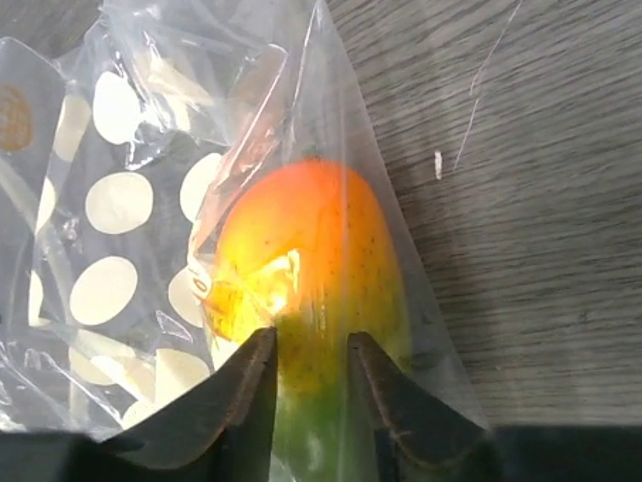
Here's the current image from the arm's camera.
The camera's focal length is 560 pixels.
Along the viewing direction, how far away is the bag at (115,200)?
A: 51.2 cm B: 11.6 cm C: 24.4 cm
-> C: 24.4 cm
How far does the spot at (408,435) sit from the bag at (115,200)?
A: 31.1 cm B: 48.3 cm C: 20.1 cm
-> C: 20.1 cm
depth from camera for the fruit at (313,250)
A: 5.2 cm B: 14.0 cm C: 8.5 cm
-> B: 14.0 cm
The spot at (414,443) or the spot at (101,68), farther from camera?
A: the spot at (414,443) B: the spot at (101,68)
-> B: the spot at (101,68)
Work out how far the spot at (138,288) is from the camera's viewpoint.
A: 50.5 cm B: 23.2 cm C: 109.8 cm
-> B: 23.2 cm
